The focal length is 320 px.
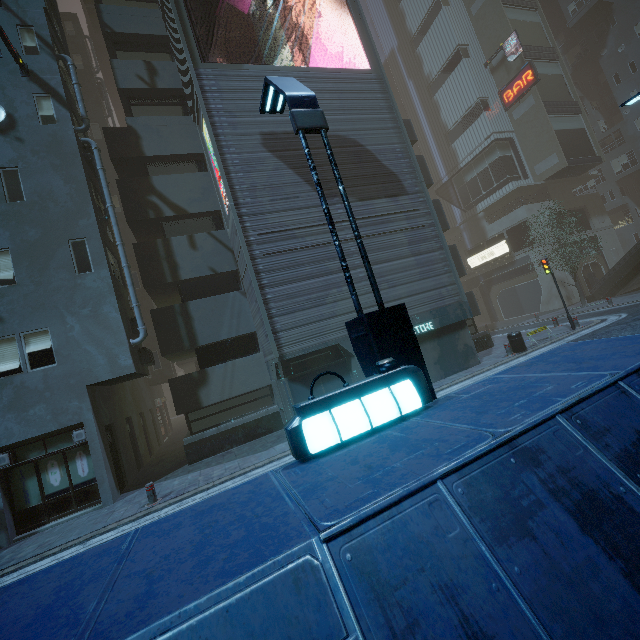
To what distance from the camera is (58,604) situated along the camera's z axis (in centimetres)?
153

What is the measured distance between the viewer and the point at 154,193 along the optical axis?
14312 millimetres

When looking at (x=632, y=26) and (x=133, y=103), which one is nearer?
(x=133, y=103)

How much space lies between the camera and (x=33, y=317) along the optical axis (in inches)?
425

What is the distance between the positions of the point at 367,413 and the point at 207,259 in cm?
1354

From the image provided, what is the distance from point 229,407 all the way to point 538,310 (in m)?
31.2

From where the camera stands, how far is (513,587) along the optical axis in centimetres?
134

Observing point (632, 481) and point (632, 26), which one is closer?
point (632, 481)

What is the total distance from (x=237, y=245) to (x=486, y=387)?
1228 cm

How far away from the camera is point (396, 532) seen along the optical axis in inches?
57.2

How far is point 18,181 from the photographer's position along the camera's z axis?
11539mm

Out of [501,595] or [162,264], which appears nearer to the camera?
[501,595]

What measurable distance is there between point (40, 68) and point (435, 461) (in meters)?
18.8

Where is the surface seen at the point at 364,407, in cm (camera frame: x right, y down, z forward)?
(37, 72, 264)

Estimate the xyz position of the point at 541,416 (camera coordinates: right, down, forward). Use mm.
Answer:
(1355, 590, 1957)

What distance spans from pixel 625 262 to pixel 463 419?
102ft

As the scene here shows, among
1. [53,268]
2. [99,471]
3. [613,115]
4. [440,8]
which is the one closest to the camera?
[99,471]

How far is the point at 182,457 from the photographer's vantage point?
48.2 ft

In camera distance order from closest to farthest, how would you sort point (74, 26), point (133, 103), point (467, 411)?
point (467, 411)
point (133, 103)
point (74, 26)

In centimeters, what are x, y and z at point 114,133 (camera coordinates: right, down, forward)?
(-916, -831, 1426)

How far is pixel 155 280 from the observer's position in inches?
536

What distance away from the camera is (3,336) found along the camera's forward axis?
10.5m

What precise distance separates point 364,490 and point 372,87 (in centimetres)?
1869
